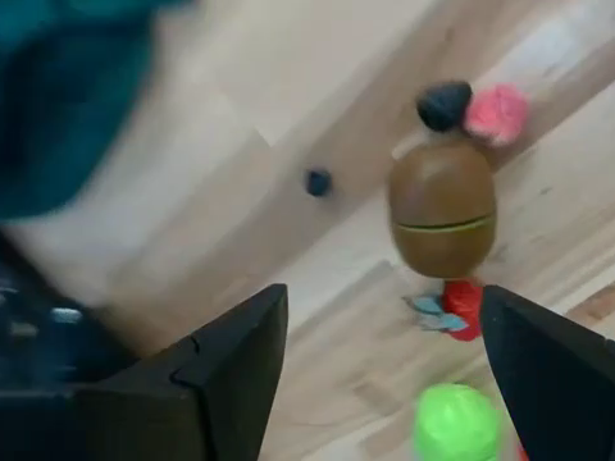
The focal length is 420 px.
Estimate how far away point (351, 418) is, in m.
0.27
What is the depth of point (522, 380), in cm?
8.6
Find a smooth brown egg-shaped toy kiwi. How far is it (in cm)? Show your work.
Pixel: (442, 187)
Opposite edges: (433, 145), (452, 278)
Size in the image = √((452 − 433)² + (278 − 145)²) = 134 px
Physical size ≈ 6.4 cm
Distance = focal length × physical size ÷ size in the image = 420 × 6.4 ÷ 134 = 20.1 cm
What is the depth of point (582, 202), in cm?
21.7
